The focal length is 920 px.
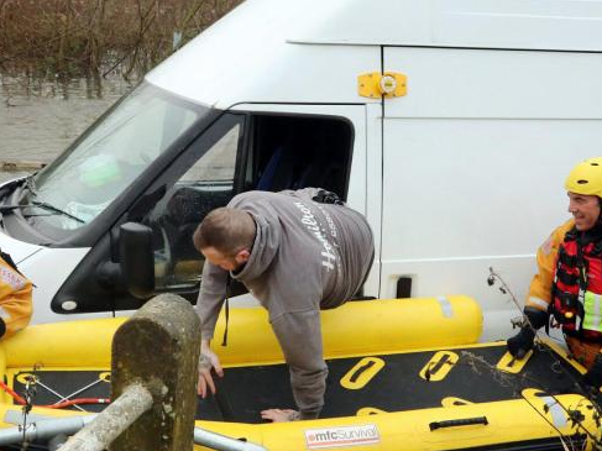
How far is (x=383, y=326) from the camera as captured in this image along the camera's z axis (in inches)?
201

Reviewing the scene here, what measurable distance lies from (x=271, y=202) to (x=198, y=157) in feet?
1.89

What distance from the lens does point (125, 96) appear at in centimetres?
580

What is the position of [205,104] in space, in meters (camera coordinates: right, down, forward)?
(-0.51, -0.65, 4.93)

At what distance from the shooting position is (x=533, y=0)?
5147mm

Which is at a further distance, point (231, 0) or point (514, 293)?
point (231, 0)

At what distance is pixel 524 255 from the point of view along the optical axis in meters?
5.50

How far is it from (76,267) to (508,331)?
8.71ft

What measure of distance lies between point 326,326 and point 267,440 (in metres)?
0.98

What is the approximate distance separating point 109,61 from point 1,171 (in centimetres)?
836

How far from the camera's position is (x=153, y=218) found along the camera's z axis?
4819mm

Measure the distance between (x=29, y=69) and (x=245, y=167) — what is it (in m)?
14.1

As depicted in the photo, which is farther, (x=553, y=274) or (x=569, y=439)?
(x=553, y=274)

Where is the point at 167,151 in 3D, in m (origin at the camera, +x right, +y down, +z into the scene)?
(-0.70, -0.39, 4.84)

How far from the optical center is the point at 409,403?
15.7 ft

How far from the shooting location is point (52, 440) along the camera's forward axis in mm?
3862

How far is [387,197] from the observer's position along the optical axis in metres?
5.10

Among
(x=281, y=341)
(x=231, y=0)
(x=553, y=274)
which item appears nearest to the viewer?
(x=281, y=341)

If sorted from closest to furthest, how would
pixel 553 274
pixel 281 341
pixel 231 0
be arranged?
pixel 281 341
pixel 553 274
pixel 231 0

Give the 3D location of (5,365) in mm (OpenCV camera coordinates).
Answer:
(-1474, 698, 4574)

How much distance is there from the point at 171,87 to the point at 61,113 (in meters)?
10.8

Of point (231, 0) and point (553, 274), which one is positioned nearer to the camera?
point (553, 274)

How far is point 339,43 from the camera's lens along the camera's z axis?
491cm
